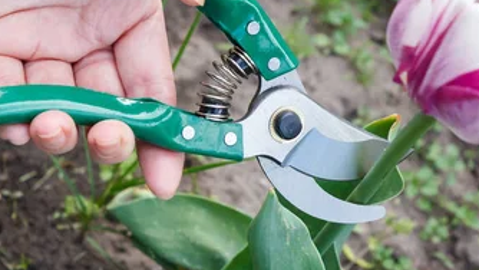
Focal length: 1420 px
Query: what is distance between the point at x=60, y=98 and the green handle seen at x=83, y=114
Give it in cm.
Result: 1.1cm.
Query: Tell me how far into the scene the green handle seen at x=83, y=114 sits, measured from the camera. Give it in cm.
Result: 56.8cm.
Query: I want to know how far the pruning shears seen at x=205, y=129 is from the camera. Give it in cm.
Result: 59.0cm.
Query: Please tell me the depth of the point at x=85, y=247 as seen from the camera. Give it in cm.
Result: 74.2cm.
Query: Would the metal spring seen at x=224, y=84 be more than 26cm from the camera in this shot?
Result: Yes.
